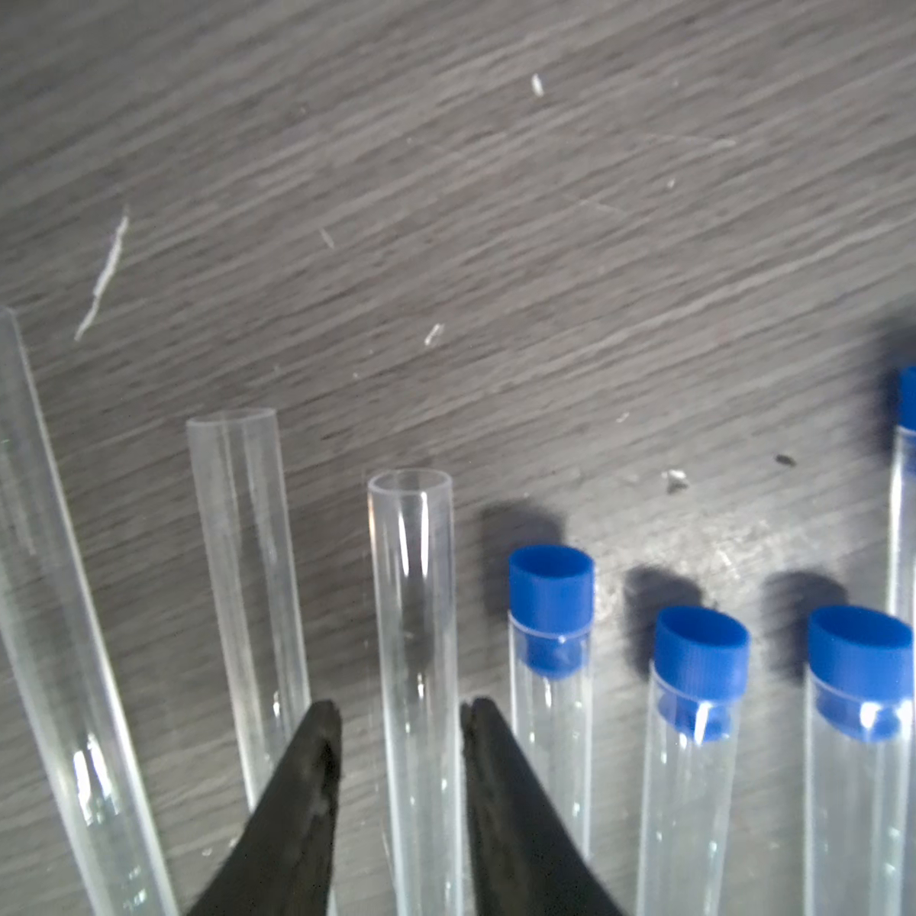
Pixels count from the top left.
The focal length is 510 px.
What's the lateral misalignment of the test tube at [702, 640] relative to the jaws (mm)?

Close to 57 mm right.

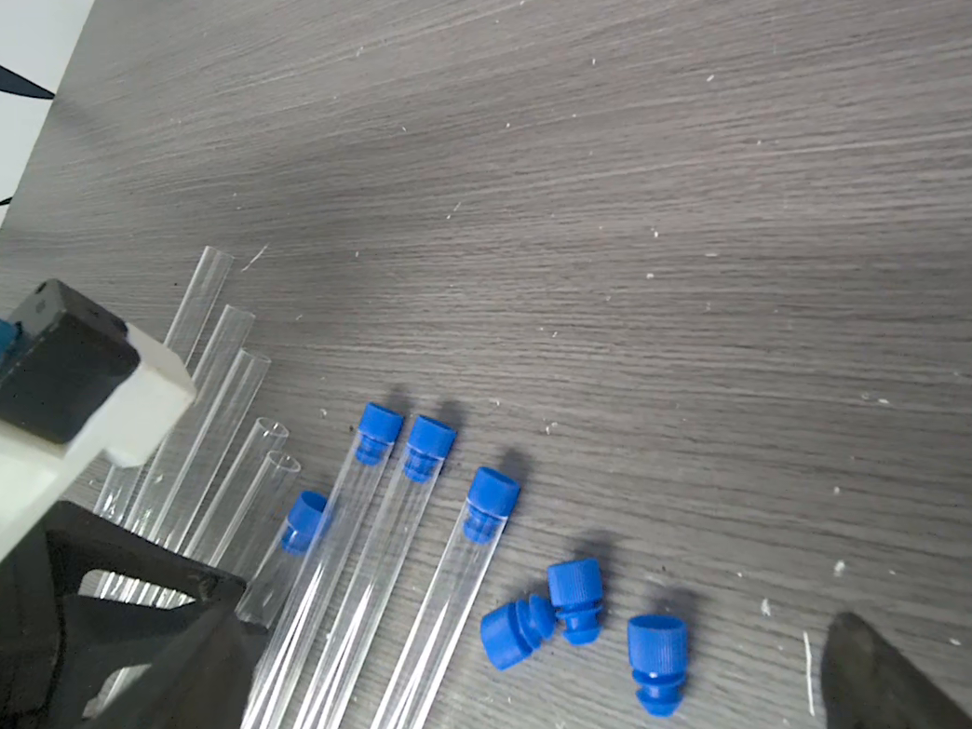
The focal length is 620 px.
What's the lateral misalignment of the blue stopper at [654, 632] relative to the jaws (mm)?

Close to 26 mm right.

